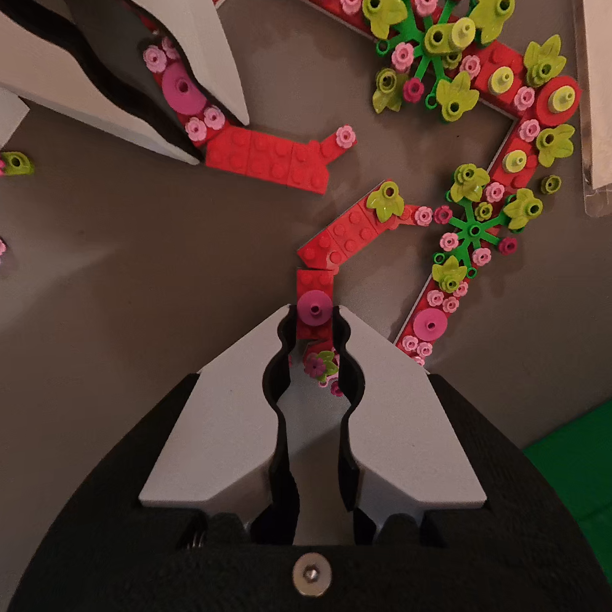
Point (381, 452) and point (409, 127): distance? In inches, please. 5.2
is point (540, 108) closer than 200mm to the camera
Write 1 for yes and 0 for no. 1
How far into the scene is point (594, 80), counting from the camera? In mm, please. 140
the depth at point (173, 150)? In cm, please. 13.1
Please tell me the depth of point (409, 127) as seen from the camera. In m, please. 0.146
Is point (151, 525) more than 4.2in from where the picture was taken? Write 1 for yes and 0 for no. 0
